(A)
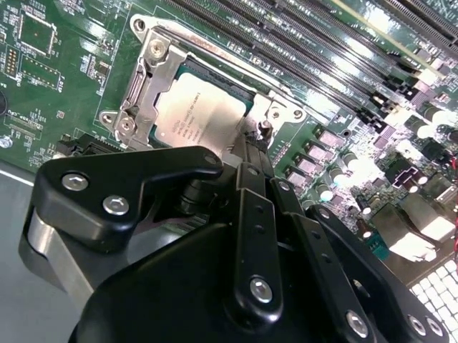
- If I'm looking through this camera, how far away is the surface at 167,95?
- 14.9 centimeters
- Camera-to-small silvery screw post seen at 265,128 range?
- 16.2 centimeters
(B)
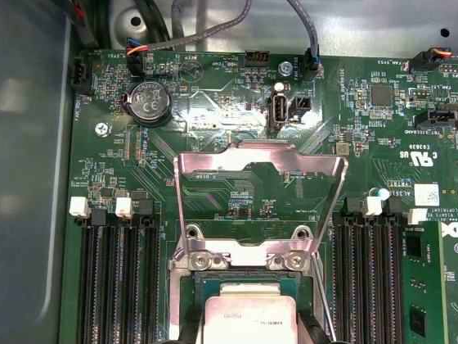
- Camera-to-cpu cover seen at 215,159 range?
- 11.4 centimeters
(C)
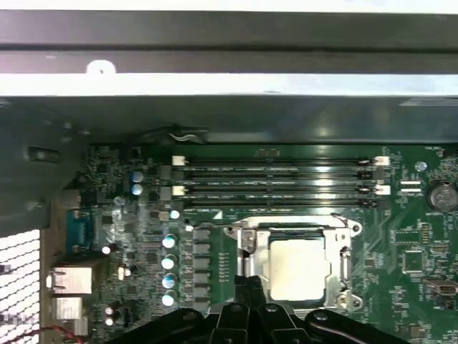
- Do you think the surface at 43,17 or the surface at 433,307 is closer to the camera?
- The surface at 43,17
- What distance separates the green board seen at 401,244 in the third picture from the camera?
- 21.3 centimeters
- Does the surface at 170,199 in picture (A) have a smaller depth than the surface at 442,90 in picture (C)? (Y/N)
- N
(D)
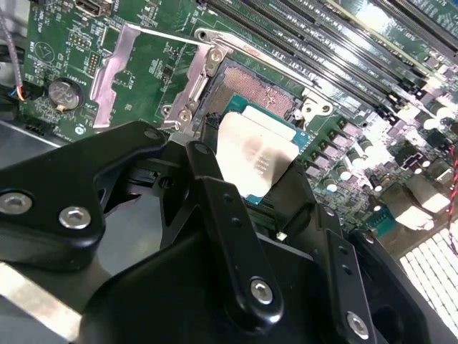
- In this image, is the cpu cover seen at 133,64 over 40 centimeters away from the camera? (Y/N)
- N
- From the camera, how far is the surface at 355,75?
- 17.7 centimeters
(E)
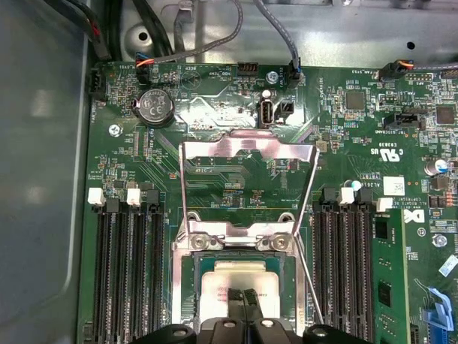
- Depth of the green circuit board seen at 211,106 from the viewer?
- 18.2 centimeters
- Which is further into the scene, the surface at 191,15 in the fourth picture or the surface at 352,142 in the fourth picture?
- The surface at 352,142 in the fourth picture
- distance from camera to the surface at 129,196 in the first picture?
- 7.7 centimeters
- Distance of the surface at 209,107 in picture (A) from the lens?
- 15.0 centimeters
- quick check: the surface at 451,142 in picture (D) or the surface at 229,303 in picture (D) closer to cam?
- The surface at 229,303 in picture (D)
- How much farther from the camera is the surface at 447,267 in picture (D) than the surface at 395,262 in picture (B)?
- 3.6 centimeters
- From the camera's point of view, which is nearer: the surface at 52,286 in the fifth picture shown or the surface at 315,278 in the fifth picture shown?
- The surface at 52,286 in the fifth picture shown
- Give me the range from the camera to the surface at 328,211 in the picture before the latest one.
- 12.1 centimeters
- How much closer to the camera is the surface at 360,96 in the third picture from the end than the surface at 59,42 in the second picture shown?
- 9.5 centimeters
